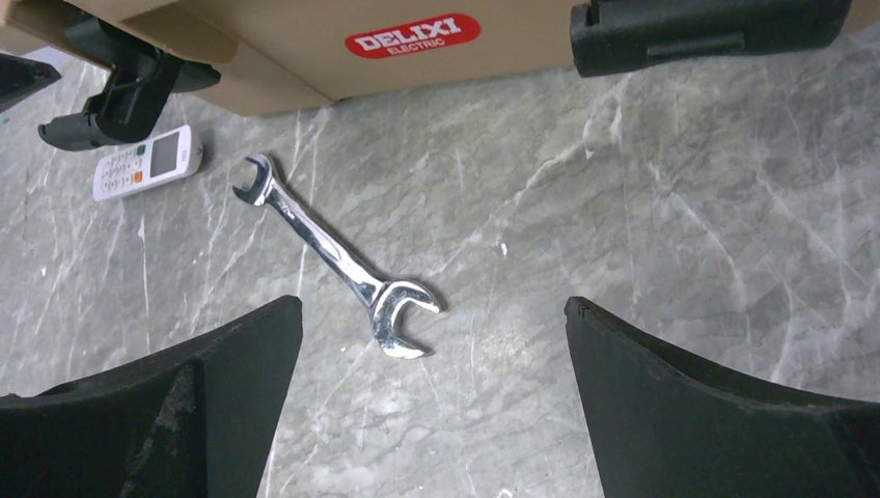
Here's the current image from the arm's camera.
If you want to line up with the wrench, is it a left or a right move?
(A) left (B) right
(A)
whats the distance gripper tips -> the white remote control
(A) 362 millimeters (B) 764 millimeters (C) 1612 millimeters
(A)
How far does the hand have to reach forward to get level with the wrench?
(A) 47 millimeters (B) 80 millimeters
(B)
